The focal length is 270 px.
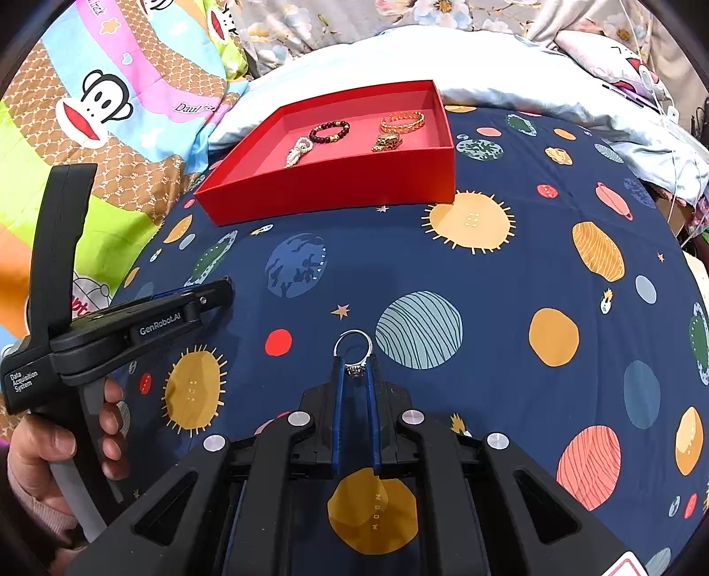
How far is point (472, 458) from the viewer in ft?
0.200

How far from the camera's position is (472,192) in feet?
0.653

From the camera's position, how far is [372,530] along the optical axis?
0.319 feet

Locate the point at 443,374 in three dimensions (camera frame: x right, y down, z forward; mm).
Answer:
(45, 39, 133)

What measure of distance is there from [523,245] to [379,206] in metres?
0.116

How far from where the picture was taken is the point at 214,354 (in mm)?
176

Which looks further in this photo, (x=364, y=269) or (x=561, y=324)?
(x=364, y=269)

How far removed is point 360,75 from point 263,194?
15.78 inches

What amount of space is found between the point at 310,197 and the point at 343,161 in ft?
0.154

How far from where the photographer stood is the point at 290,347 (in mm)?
165

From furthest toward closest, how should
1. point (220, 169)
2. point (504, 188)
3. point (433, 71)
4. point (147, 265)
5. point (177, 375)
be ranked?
point (433, 71)
point (147, 265)
point (220, 169)
point (504, 188)
point (177, 375)

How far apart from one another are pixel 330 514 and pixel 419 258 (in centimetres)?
16.1

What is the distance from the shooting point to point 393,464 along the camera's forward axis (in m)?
0.060

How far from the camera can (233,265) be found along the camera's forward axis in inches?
8.64

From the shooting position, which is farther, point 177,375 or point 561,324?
point 177,375

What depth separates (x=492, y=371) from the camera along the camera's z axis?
12.6 cm

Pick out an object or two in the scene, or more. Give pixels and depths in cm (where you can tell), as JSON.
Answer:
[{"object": "colourful monkey-print blanket", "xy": [102, 102]}, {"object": "navy cloth", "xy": [509, 284], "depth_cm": 15.0}, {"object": "silver ring", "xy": [353, 350]}]

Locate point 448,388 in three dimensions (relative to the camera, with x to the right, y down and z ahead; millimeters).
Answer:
(47, 46, 129)
